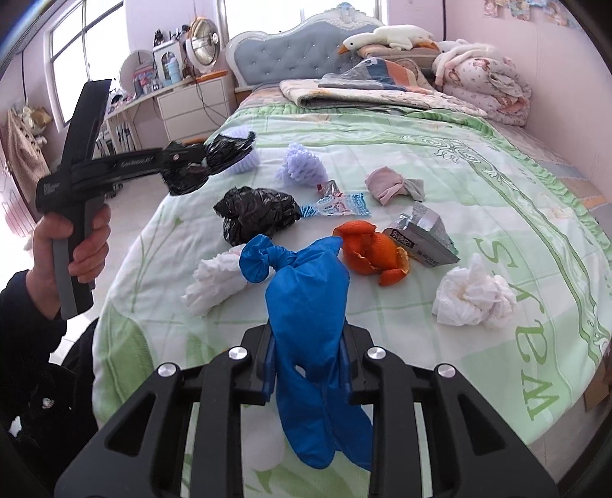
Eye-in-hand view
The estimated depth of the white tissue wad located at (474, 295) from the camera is 0.146 m.
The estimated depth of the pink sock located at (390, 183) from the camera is 0.273 m.
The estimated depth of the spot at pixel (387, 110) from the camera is 0.677 m.
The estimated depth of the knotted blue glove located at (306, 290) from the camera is 0.101 m.
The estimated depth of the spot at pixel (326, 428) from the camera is 0.084 m.
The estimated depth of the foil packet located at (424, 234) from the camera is 0.188 m.
